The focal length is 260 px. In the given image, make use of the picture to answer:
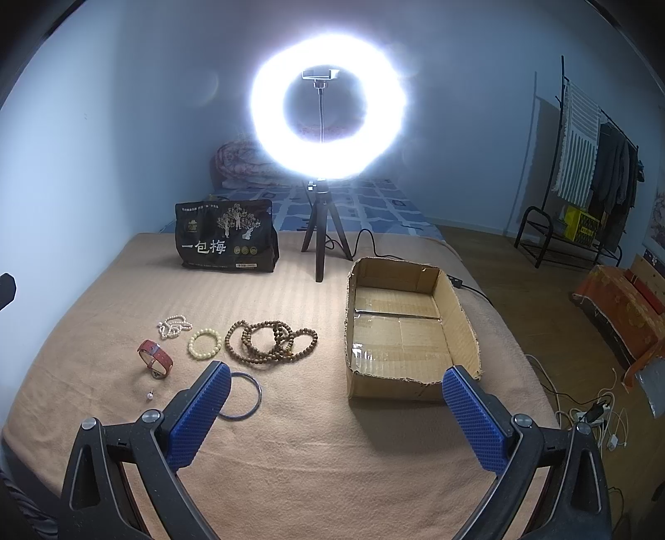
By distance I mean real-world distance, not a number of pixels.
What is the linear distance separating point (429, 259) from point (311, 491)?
57.8 cm

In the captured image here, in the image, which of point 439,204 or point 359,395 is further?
point 439,204

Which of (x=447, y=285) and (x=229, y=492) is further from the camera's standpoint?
(x=447, y=285)

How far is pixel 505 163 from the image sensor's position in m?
1.50

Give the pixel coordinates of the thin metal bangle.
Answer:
(245, 395)

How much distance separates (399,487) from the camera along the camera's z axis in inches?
8.13

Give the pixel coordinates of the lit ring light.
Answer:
(328,121)

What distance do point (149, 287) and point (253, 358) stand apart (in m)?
0.32

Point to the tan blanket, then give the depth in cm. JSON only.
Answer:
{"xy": [291, 436], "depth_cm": 25.4}

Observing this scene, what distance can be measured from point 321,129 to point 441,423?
19.99 inches

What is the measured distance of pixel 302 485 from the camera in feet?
0.68

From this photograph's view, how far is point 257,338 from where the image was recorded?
14.76 inches

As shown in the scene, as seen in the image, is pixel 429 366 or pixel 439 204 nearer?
pixel 429 366

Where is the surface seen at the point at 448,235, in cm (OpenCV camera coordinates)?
(82.5, -39.1, 169.8)

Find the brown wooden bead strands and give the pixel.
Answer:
(270,337)

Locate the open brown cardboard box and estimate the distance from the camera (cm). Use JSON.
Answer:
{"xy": [399, 332], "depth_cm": 39.4}

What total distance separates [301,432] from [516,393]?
0.32 metres

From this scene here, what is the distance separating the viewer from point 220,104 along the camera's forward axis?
100.1 cm

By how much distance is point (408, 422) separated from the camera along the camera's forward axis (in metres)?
0.27

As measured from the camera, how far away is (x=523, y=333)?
88.2 cm

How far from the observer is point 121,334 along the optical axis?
1.109ft

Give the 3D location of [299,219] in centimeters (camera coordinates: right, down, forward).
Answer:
(-11.6, -23.6, 83.4)
